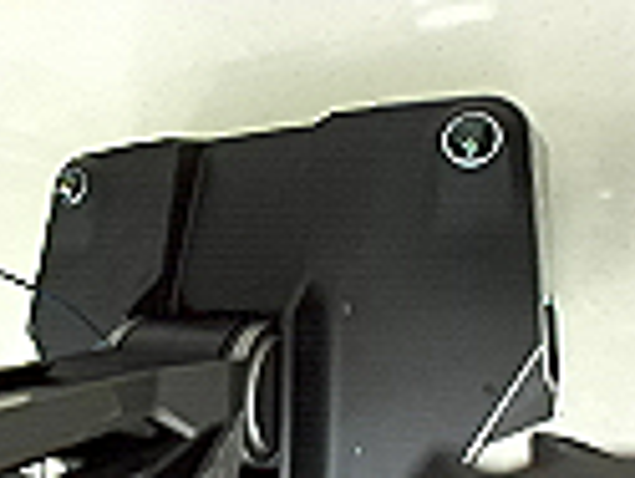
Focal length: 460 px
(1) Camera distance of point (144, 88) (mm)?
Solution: 983 mm.
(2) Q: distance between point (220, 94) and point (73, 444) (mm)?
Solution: 746 mm.
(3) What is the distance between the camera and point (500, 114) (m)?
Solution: 0.446 m.
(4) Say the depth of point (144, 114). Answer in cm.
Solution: 97.6 cm.
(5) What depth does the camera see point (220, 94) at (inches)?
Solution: 35.8 in.
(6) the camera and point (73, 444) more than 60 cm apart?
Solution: No.
